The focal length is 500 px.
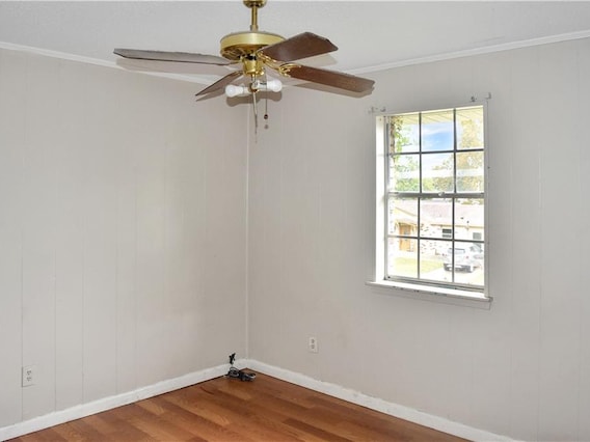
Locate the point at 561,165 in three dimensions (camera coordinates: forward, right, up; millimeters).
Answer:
(2981, 1571, 328)

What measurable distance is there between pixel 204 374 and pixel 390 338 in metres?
1.67

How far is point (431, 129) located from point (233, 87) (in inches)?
71.7

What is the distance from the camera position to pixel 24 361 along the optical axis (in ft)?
10.6

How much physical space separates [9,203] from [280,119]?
223 cm

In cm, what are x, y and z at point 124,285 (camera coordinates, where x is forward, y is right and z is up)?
(376, -131, -50)

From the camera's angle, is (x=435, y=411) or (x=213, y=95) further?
(x=213, y=95)

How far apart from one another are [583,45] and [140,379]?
3769 mm

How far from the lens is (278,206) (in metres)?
4.37

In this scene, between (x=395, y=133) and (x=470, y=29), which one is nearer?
(x=470, y=29)

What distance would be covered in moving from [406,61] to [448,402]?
238cm

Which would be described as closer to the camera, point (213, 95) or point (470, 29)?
point (470, 29)

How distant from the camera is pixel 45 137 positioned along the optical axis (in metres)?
3.31

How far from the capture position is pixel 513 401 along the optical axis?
3143mm

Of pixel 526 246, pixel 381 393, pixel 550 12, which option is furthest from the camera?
pixel 381 393

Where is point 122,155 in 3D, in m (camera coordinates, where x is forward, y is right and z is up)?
(3.72, -1.31, 0.50)

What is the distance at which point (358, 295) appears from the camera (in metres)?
3.86

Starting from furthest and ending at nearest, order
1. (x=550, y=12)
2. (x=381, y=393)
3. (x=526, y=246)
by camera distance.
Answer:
1. (x=381, y=393)
2. (x=526, y=246)
3. (x=550, y=12)

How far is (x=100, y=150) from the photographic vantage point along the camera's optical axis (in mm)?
3602

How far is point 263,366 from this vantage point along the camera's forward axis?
4478 millimetres

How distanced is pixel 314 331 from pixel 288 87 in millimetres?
2074

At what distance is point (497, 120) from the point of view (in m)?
3.19

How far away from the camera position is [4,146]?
10.3 feet
